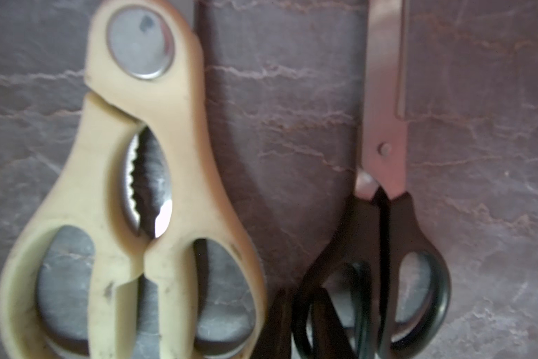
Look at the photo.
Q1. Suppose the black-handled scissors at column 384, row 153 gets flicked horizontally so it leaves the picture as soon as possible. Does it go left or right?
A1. right

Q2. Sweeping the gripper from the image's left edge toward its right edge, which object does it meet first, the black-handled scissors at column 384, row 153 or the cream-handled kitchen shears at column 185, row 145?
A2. the cream-handled kitchen shears

